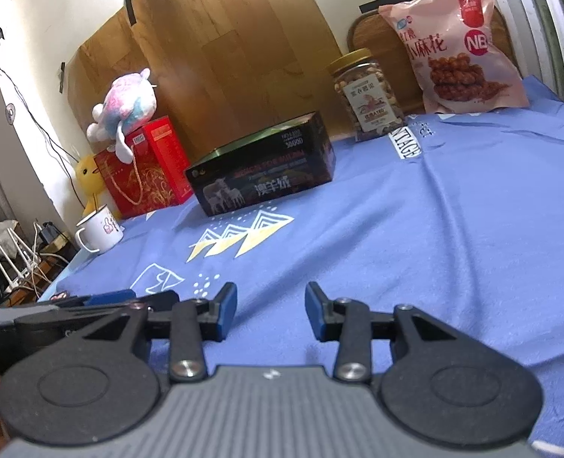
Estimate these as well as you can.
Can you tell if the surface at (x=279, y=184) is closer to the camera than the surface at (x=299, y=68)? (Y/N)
Y
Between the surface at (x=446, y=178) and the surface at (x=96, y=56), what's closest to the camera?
surface at (x=446, y=178)
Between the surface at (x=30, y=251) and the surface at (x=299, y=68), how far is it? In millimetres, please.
934
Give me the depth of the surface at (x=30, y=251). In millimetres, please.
613
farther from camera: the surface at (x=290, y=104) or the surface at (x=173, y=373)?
surface at (x=290, y=104)
